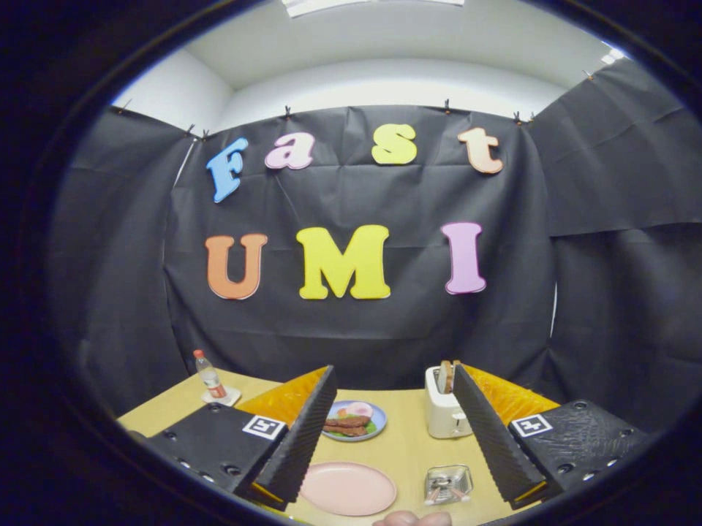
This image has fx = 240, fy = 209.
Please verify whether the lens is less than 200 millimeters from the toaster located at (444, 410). No.
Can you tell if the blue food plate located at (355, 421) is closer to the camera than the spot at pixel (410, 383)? Yes.
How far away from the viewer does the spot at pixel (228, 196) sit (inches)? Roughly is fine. Depth: 37 inches.
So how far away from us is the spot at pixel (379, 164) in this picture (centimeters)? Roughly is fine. The camera is 87 centimeters from the spot at pixel (379, 164).
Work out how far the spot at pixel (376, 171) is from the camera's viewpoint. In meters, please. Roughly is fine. Looks like 0.87 meters.
